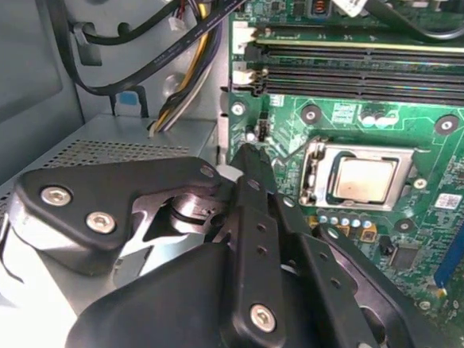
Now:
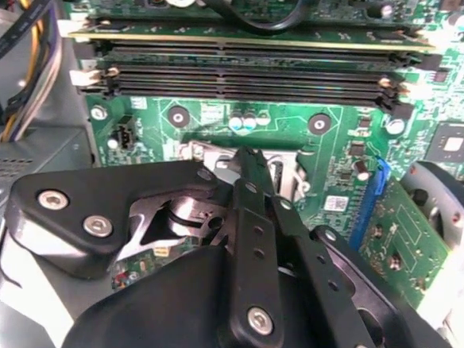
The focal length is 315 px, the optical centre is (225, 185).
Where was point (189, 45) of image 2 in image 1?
[339, 50]
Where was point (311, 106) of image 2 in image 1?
[442, 108]
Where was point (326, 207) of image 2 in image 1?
[436, 204]
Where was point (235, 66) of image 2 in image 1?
[375, 69]
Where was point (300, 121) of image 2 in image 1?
[428, 122]
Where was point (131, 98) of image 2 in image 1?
[270, 97]
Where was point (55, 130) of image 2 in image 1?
[192, 123]
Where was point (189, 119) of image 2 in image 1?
[320, 117]
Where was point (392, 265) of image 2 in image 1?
out of view
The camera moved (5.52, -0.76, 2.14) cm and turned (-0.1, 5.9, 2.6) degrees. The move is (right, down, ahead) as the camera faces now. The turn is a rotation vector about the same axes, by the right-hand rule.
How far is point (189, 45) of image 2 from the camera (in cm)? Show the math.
Same point in image 1: (339, 50)
Lens distortion: small
With the camera's turn undone = (339, 50) rotated by (0.1, -5.9, -2.6) degrees = (298, 49)
Shift in x = 298 − 189 = 109 px
Pixels from centre = 298 − 225 = 73 px
Depth = (focal length × move right − pixels from centre × move ahead) ÷ shift = (315 × 5.52 − 73 × 2.14) ÷ 109 = (1738.8 − 156.22) ÷ 109 = 1582.58 ÷ 109 = 14.5 cm
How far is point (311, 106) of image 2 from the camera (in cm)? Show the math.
Same point in image 1: (442, 108)
Lens distortion: small
With the camera's turn undone = (442, 108) rotated by (0.1, -5.9, -2.6) degrees = (394, 104)
Shift in x = 394 − 311 = 83 px
Pixels from centre = 394 − 225 = 169 px
Depth = (focal length × move right − pixels from centre × move ahead) ÷ shift = (315 × 5.52 − 169 × 2.14) ÷ 83 = (1738.8 − 361.66) ÷ 83 = 1377.14 ÷ 83 = 16.6 cm
